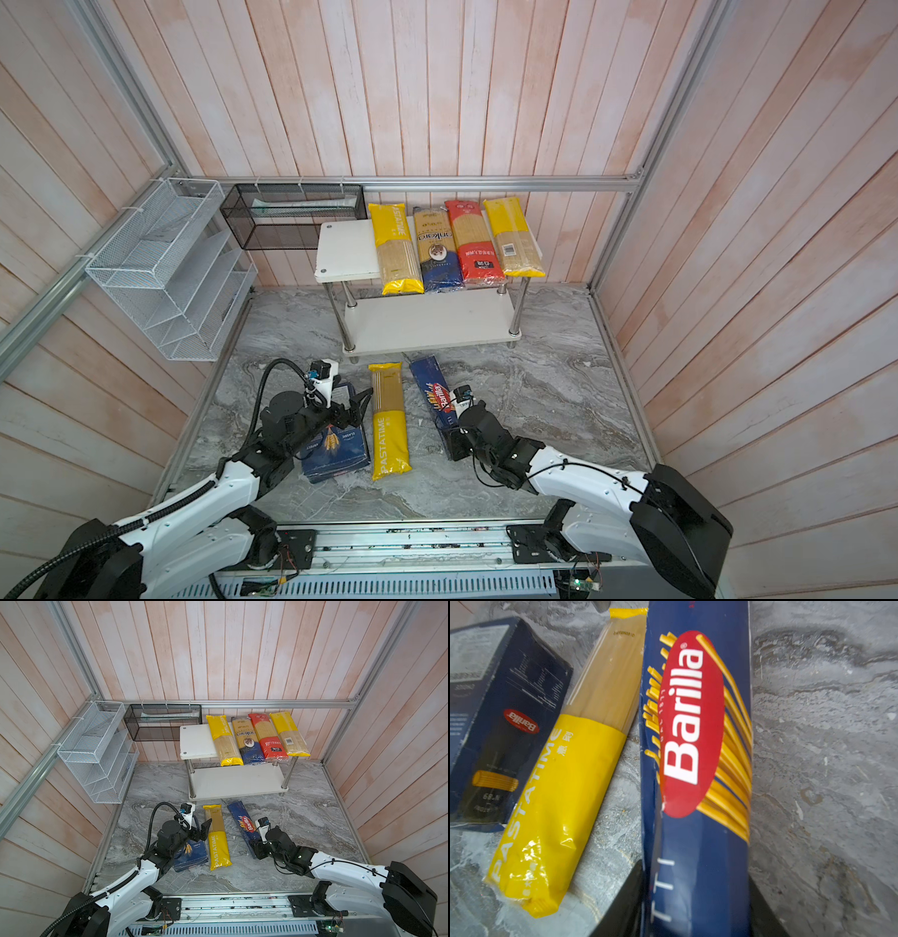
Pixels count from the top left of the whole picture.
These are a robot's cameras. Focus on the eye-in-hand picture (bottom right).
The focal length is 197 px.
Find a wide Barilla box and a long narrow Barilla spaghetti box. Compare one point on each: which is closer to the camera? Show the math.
Wide Barilla box: pixel (476, 722), depth ≈ 17.1 cm
Long narrow Barilla spaghetti box: pixel (695, 722), depth ≈ 7.8 cm
Comparison: 7.8 < 17.1
Closer to the camera: long narrow Barilla spaghetti box
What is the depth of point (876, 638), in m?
0.172
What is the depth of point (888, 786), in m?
0.136
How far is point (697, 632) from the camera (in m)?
0.098
